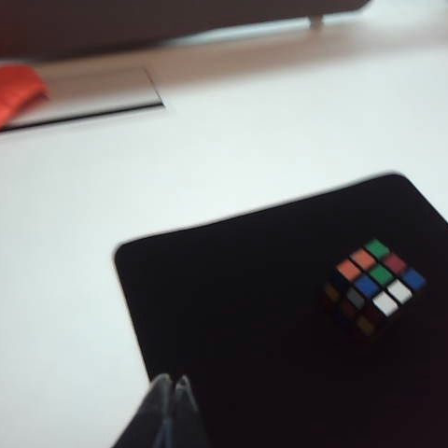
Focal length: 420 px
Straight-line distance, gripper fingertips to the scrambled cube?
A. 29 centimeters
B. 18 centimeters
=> A
